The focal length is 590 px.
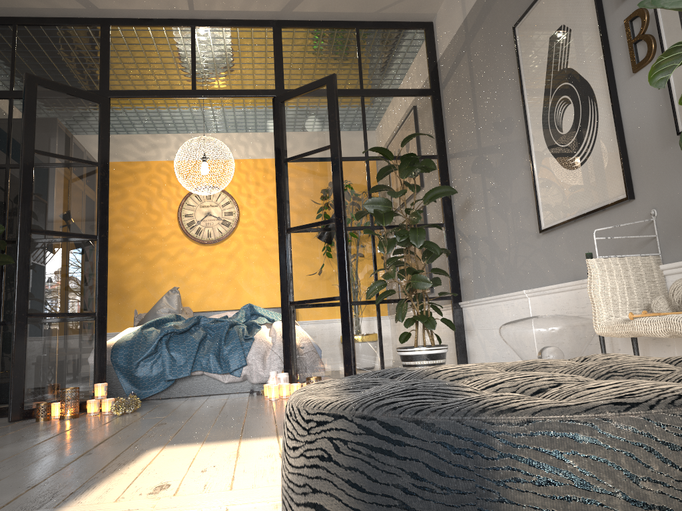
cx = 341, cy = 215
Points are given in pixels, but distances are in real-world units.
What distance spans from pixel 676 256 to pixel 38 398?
3697mm

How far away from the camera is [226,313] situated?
6.23 metres

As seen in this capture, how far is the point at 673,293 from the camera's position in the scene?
2.05 m

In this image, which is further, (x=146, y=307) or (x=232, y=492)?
(x=146, y=307)

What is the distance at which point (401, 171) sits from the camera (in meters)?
4.07

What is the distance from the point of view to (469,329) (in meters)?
4.46

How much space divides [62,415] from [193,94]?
2.48m

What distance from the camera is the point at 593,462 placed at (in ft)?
1.65

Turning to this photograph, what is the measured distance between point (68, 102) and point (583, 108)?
3487 millimetres

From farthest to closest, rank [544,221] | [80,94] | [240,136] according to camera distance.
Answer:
[240,136]
[80,94]
[544,221]

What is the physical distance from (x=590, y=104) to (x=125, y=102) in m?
5.00

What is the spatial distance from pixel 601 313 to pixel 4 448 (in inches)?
103

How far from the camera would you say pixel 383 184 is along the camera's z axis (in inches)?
168

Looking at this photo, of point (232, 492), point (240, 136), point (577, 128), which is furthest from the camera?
point (240, 136)

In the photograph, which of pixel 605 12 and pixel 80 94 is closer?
pixel 605 12

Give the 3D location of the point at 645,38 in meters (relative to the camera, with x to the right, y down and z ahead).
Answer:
(1.21, -0.70, 2.33)

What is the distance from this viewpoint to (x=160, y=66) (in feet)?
15.4

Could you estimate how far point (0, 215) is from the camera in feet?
14.1

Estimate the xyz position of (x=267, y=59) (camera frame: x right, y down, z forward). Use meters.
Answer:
(-0.60, -1.27, 4.81)

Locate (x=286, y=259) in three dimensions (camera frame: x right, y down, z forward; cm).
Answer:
(-42, 33, 446)

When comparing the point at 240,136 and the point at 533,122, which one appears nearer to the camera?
the point at 533,122

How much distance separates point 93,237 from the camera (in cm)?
426

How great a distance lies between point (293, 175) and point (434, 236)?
4.00 feet
